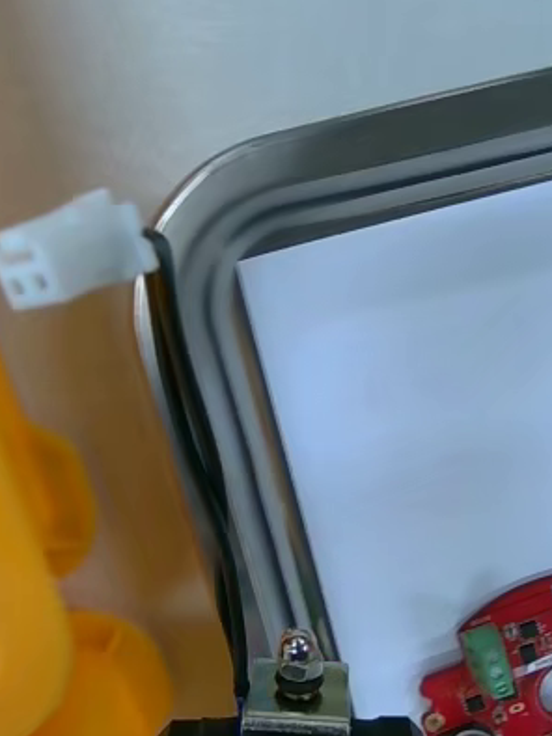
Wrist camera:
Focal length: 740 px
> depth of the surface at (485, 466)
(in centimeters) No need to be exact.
21cm
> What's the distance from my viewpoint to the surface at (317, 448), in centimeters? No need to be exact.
20cm
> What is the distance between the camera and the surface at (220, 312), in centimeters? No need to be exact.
18cm
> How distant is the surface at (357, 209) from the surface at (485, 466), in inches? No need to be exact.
3in
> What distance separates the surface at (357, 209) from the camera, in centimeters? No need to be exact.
19cm
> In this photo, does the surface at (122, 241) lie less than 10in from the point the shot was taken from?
yes
